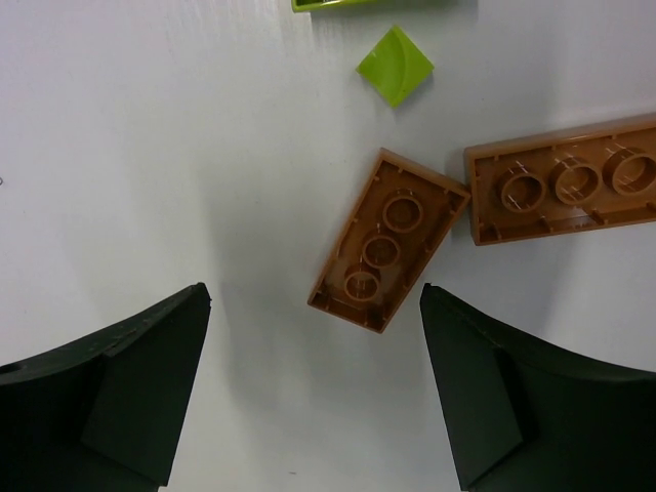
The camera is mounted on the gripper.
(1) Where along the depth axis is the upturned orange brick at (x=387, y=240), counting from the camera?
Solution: ~5.5 inches
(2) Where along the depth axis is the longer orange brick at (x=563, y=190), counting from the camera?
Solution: ~4.9 inches
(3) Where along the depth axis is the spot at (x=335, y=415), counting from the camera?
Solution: ~7.8 inches
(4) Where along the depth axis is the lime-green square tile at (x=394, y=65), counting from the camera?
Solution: ~4.4 inches
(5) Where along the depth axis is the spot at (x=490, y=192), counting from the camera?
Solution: ~5.0 inches
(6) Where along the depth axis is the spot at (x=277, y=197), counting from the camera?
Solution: ~5.7 inches
